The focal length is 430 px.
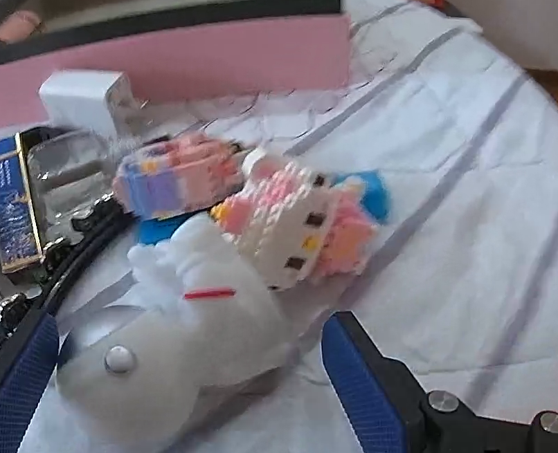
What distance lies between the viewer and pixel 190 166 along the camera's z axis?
15.5 centimetres

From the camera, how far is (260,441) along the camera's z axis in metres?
0.12

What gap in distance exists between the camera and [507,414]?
4.54 inches

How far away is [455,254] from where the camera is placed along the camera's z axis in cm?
16.0

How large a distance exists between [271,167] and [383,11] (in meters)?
0.27

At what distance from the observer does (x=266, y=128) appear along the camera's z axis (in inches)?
8.64

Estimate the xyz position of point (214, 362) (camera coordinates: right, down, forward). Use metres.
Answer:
(-0.016, 0.036, 0.110)

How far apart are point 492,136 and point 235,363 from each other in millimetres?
181

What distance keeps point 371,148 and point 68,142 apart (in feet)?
0.50

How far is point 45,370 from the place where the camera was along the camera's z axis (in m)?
0.09

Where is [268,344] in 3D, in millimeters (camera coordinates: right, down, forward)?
(-2, 33, 118)

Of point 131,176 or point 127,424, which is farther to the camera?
point 131,176

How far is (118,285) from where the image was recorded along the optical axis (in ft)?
0.52

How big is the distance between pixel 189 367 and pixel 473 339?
9.7cm

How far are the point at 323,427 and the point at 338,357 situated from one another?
30 mm

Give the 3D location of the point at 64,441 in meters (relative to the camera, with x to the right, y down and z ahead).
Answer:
(-0.066, 0.072, 0.113)

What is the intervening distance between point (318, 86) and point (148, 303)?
0.17 meters

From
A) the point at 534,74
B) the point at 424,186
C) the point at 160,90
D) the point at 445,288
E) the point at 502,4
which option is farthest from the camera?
the point at 534,74

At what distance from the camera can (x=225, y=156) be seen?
166mm

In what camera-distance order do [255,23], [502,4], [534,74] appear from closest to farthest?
[255,23], [502,4], [534,74]

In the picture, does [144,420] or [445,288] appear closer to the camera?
[144,420]

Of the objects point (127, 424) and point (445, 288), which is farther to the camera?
point (445, 288)

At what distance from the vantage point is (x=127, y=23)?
204 millimetres
